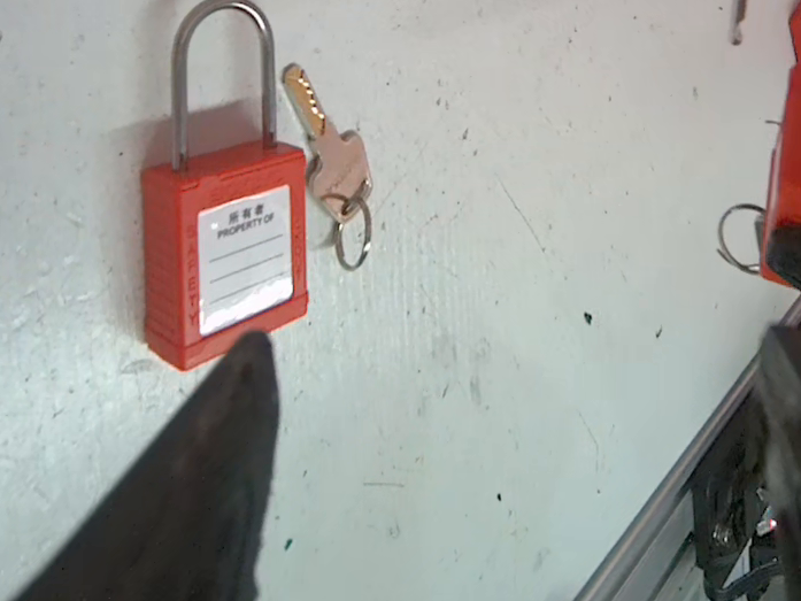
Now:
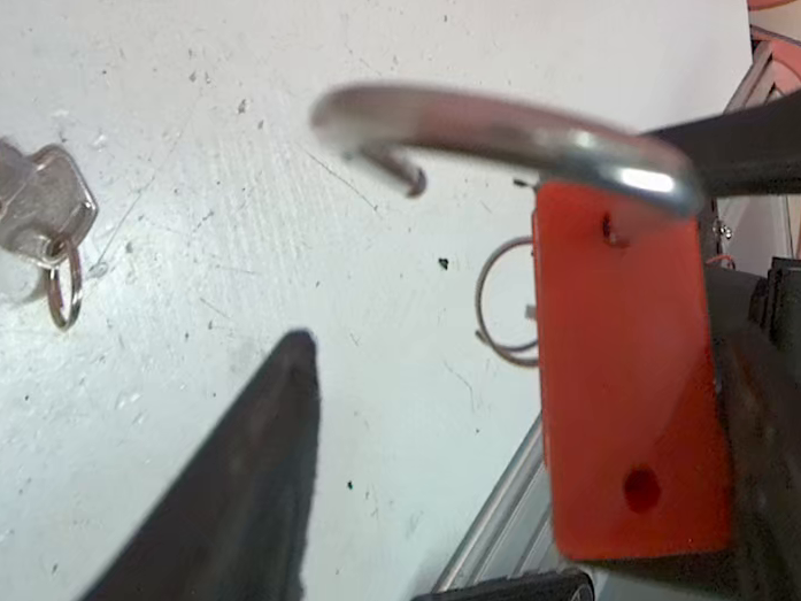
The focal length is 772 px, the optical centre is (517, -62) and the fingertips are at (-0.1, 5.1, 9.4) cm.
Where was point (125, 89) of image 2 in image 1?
[398, 100]
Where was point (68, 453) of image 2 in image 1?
[325, 380]
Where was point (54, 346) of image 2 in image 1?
[330, 288]
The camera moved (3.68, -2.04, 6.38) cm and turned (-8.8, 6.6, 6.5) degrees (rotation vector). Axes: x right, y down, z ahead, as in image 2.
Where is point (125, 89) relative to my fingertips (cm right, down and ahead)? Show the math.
In image 1: (398, 100)
Lens distortion: small
With the camera's turn undone = (398, 100) rotated by (8.8, -6.6, -6.5) degrees = (321, -1)
Parallax in x = 321 - 125 = 196 px
Pixels from centre = 321 - 517 = -196 px
Depth = (focal length * move right - pixels from centre * move ahead) / parallax = (772 * 3.68 - (-196) * 6.38) / 196 = (2840.96 - (-1250.48)) / 196 = 4091.44 / 196 = 20.9 cm
Right of the camera: about -10.6 cm
Down from the camera: about 3.8 cm
From the fingertips = (right, down, depth) - fingertips = (-10.6, 3.8, 20.9) - (-0.1, 5.1, 9.4) = (-10.5, -1.3, 11.5) cm
Between the fingers? no
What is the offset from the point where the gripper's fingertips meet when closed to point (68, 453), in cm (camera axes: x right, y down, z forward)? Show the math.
In image 1: (325, 380)
Lens distortion: small
With the camera's turn undone = (325, 380) rotated by (8.8, -6.6, -6.5) degrees = (289, 267)
Parallax in x = 289 - 68 = 221 px
Pixels from centre = 289 - 517 = -228 px
Depth = (focal length * move right - pixels from centre * move ahead) / parallax = (772 * 3.68 - (-228) * 6.38) / 221 = (2840.96 - (-1454.64)) / 221 = 4295.6 / 221 = 19.4 cm
Right of the camera: about -11.3 cm
Down from the camera: about 12.1 cm
From the fingertips = (right, down, depth) - fingertips = (-11.3, 12.1, 19.4) - (-0.1, 5.1, 9.4) = (-11.2, 7.0, 10.0) cm
Between the fingers? no
